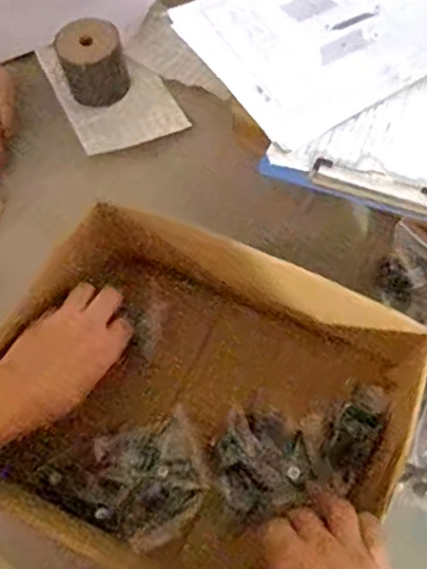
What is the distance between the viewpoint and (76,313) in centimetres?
56.7

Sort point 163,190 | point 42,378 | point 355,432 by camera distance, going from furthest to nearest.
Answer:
point 163,190, point 355,432, point 42,378

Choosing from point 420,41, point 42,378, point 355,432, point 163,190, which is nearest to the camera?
point 42,378

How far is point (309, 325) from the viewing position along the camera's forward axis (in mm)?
612

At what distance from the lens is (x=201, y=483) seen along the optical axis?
0.60 meters

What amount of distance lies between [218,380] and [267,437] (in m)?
0.07

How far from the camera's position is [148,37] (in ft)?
2.77

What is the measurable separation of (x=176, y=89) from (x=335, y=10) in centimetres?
22.8

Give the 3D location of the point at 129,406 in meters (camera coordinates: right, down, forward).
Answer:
(-0.072, 0.105, 0.609)

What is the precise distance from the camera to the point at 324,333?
60.8 centimetres

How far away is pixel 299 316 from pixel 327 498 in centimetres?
15.5

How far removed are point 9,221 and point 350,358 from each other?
1.348 feet

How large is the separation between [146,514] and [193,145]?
0.41m

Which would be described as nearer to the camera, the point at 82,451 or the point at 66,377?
the point at 66,377

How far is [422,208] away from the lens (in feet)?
1.87

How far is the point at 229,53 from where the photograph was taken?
2.193 feet

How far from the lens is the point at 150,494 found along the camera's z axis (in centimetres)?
59.2

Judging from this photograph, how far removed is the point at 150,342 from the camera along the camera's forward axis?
0.62 m

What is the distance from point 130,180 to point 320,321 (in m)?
0.31

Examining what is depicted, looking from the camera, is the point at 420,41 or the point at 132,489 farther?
the point at 420,41

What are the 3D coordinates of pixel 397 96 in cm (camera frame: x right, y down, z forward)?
(18.5, -18.9, 63.7)

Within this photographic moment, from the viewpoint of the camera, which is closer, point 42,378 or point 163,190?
point 42,378

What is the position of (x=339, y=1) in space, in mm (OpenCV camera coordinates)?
(140, -315, 695)
